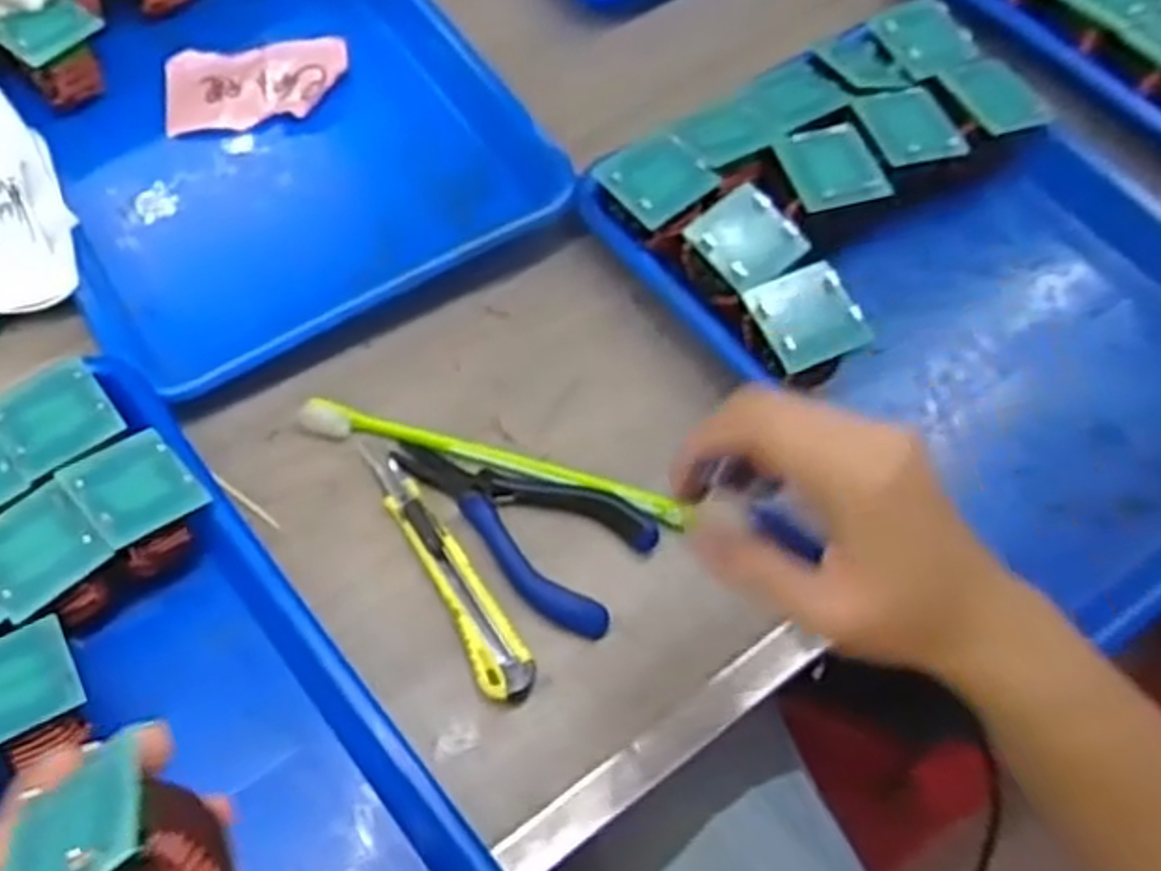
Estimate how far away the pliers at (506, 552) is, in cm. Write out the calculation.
Opposite edges: (389, 454), (659, 540)
Real size across the line of sight ≈ 12.7 cm
Size in pixels = √((659 − 389)² + (540 − 454)²) = 283 px
Focal length ≈ 1090 px
Depth = focal length × real size ÷ size in pixels = 1090 × 12.7 ÷ 283 = 48.9 cm
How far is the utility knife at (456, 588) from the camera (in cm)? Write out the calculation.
Opposite edges: (364, 440), (499, 703)
Real size across the line of sight ≈ 13.0 cm
Size in pixels = √((499 − 364)² + (703 − 440)²) = 296 px
Depth = focal length × real size ÷ size in pixels = 1090 × 13.0 ÷ 296 = 47.9 cm
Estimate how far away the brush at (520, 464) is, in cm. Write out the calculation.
Opposite edges: (298, 411), (689, 514)
Real size across the line of sight ≈ 18.7 cm
Size in pixels = √((689 − 298)² + (514 − 411)²) = 404 px
Depth = focal length × real size ÷ size in pixels = 1090 × 18.7 ÷ 404 = 50.5 cm
